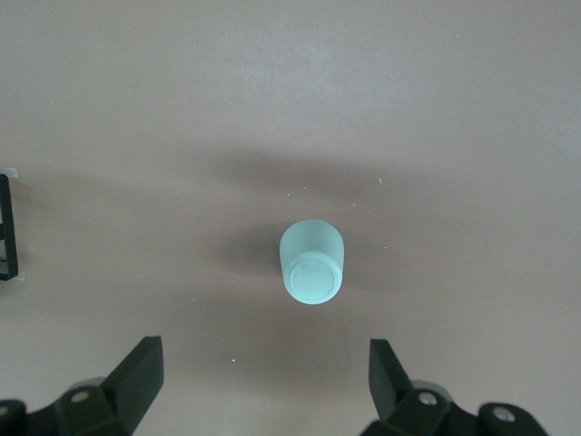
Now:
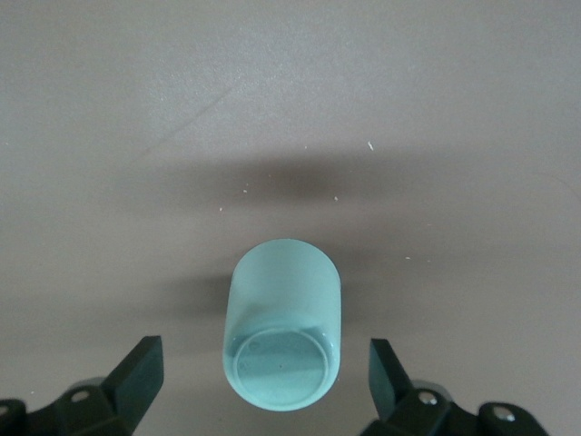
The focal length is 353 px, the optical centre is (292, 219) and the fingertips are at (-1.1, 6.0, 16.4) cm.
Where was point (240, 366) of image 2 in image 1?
[293, 275]
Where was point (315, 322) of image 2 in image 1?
[333, 261]
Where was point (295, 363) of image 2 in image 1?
[321, 278]
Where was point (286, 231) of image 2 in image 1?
[320, 216]
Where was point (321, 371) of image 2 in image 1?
[332, 285]
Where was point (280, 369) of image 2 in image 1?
[312, 280]
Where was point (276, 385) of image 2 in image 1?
[309, 288]
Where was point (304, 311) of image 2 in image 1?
[329, 255]
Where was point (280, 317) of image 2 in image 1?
[318, 255]
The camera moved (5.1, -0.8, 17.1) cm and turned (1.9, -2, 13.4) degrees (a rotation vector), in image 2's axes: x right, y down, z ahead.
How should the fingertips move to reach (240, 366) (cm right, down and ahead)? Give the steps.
In image 1: (293, 275)
Lens distortion: small
With the camera's turn undone = (293, 275) rotated by (-1.9, 2, -13.4) degrees = (320, 284)
Disparity in y = 284 − 366 = -82 px
Pixels from centre = 284 − 219 = 65 px
Depth = (focal length × move down − pixels from centre × move ahead) ÷ disparity = (353 × (-0.8) − 65 × 17.1) ÷ (-82) = (-282.4 − 1111.5) ÷ (-82) = -1393.9 ÷ (-82) = 17.0 cm
Right of the camera = (x − centre x) × depth ÷ focal length = (240 − 292) × 17.0 ÷ 353 = -2.5 cm
Down from the camera = (y − centre y) × depth ÷ focal length = (366 − 219) × 17.0 ÷ 353 = 7.1 cm
From the fingertips = (right, down, depth) − fingertips = (-2.5, 7.1, 17.0) − (-1.1, 6.0, 16.4) = (-1.4, 1.1, 0.6) cm
If I closed now, would that point be between the fingertips? maybe
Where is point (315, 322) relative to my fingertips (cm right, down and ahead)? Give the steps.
In image 1: (333, 261)
Lens distortion: small
With the camera's turn undone = (333, 261) rotated by (-1.9, 2, -13.4) degrees = (356, 261)
Disparity in y = 261 − 322 = -61 px
Pixels from centre = 261 − 219 = 42 px
Depth = (focal length × move down − pixels from centre × move ahead) ÷ disparity = (353 × (-0.8) − 42 × 17.1) ÷ (-61) = (-282.4 − 718.2) ÷ (-61) = -1000.6 ÷ (-61) = 16.4 cm
Right of the camera = (x − centre x) × depth ÷ focal length = (315 − 292) × 16.4 ÷ 353 = 1.1 cm
Down from the camera = (y − centre y) × depth ÷ focal length = (322 − 219) × 16.4 ÷ 353 = 4.8 cm
From the fingertips = (right, down, depth) − fingertips = (1.1, 4.8, 16.4) − (-1.1, 6.0, 16.4) = (2.2, -1.2, 0.0) cm
If I closed now, would that point be between the fingertips? maybe
